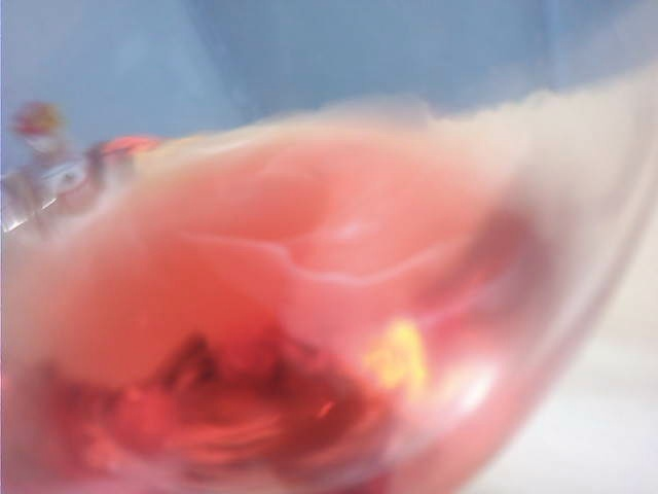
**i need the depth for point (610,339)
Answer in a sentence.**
I'd estimate 304 mm.

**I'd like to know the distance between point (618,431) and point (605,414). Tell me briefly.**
Straight line: 12 mm.

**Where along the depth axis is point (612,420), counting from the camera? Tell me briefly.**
Maybe 259 mm.

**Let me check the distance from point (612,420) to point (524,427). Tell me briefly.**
Straight line: 46 mm.

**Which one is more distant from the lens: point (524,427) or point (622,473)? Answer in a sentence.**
It's point (524,427).

